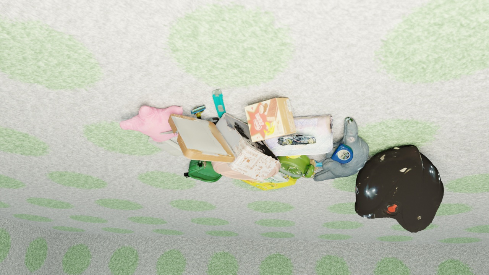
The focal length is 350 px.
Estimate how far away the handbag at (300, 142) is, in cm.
100.5
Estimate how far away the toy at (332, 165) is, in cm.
110.2
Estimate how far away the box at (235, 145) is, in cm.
90.6
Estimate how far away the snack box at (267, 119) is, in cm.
89.0
